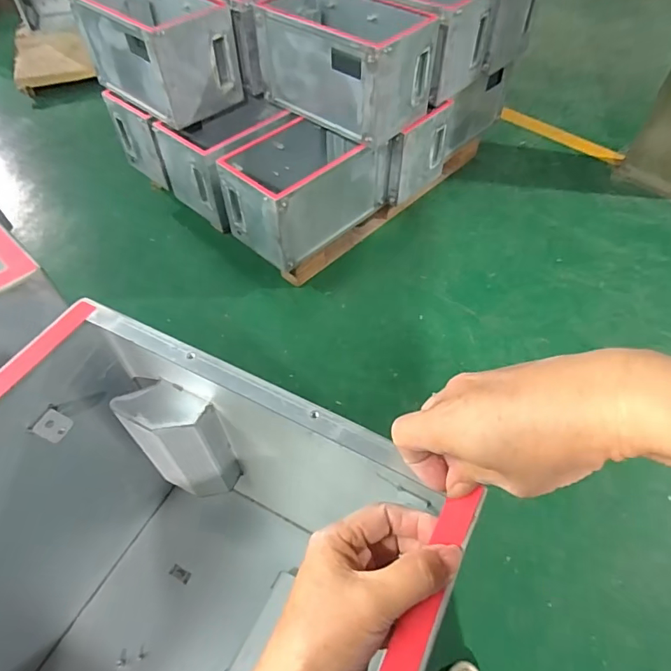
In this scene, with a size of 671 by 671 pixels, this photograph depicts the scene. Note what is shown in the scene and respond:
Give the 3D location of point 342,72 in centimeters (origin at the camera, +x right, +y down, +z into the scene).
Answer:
(2.3, -82.1, 149.0)

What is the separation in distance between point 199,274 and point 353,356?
26.67 inches

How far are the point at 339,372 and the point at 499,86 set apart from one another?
151.2cm

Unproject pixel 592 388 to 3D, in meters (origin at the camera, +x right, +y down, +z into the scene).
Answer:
(0.096, 0.020, 0.179)

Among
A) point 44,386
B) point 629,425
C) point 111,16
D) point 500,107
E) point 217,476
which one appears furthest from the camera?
point 500,107

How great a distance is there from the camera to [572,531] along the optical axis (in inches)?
48.47

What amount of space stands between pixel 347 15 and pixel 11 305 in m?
1.760

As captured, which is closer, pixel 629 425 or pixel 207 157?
pixel 629 425

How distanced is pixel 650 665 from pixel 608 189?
185.0cm

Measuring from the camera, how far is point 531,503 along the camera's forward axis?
1.237m

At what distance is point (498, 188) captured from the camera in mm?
2137

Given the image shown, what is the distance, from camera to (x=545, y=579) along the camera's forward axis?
46.59 inches

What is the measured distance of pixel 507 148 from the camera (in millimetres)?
2370

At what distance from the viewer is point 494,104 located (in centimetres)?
217.4

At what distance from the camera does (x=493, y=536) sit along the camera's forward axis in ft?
3.960

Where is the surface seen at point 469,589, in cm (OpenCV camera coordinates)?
(32.1, 60.9, 114.5)

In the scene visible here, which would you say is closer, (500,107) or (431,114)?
(431,114)

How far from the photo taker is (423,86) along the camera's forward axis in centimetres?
160.1

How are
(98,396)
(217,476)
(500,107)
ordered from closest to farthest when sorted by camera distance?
(98,396) < (217,476) < (500,107)

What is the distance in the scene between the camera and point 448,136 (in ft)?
6.265

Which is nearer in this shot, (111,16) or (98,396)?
(98,396)

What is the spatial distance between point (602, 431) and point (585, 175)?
7.864 ft

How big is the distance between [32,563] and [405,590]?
35.4cm
